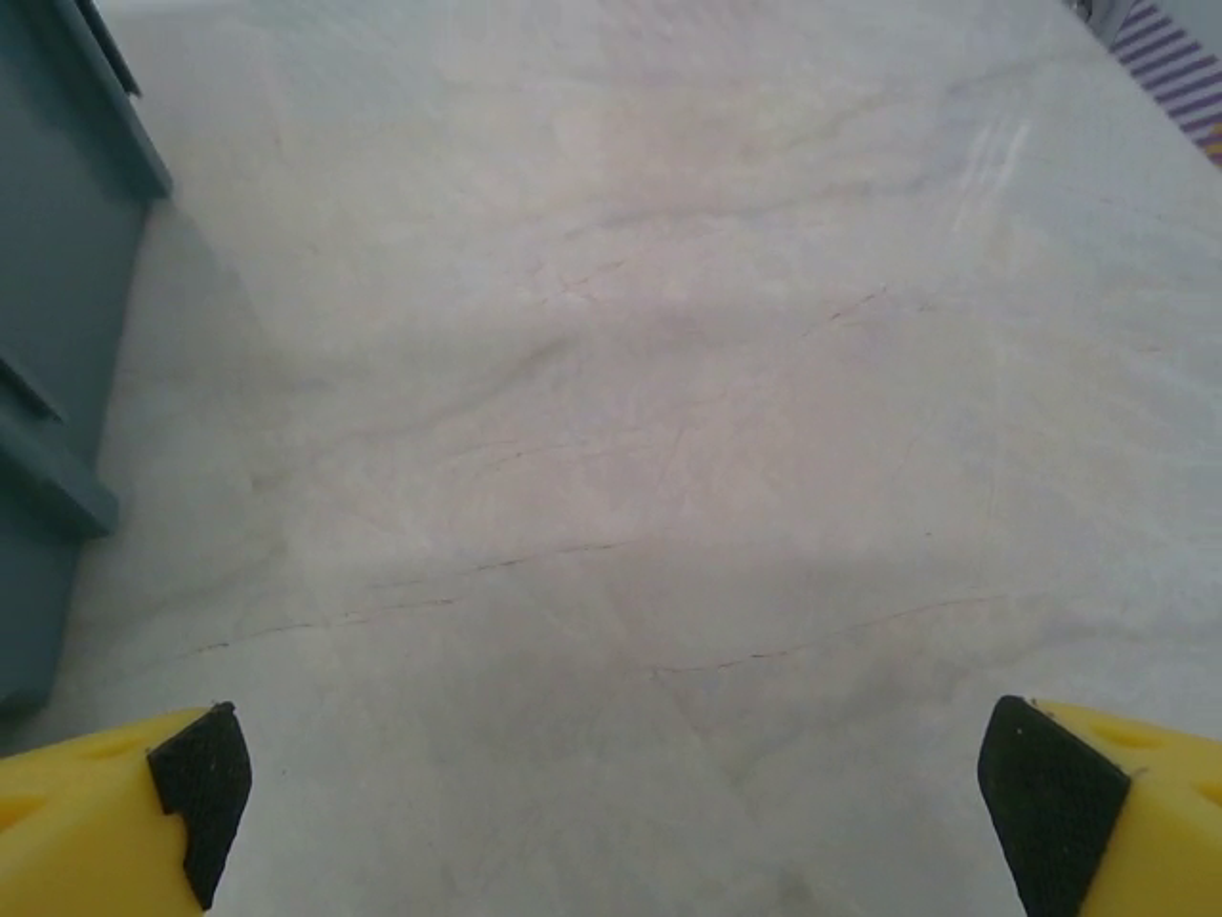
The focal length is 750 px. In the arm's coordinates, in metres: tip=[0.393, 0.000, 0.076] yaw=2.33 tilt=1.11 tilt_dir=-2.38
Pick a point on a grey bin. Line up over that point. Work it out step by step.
Grey bin: at (58, 287)
Going straight down, the gripper lands at: (614, 846)
Error right in the picture: about -0.140 m
Error up in the picture: about 0.122 m
Picture right, in the arm's axes = (cos(yaw), sin(yaw)) = (cos(2.33), sin(2.33)) = (-0.688, 0.725)
Picture up, in the arm's axes = (-sin(yaw), cos(yaw)) = (-0.725, -0.688)
Move = error right * picture right + error up * picture up = -0.140 * (-0.688, 0.725) + 0.122 * (-0.725, -0.688) = (0.008, -0.185) m
Goal = tip + move = (0.393, 0.000) + (0.008, -0.185) = (0.401, -0.185) m
Distance to move = sqrt(0.008^2 + (-0.185)^2) = 0.185 m
Lined up before moving (within 0.02 m)? 0.185 >= 0.02, so no
